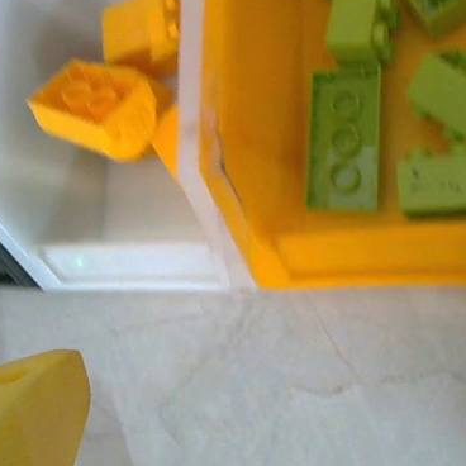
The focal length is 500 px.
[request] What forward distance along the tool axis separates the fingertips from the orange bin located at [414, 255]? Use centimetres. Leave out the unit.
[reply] 7.8
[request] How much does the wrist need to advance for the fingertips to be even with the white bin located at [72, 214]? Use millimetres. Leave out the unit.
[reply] 157
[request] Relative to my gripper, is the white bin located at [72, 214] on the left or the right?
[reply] left
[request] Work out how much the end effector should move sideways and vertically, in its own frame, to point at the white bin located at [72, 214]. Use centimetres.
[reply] 11.0 to the left and 5.5 down
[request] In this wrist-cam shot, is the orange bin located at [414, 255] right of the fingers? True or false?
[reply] True
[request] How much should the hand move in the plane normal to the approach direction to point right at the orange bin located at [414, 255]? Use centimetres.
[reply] 4.5 to the right and 2.6 down
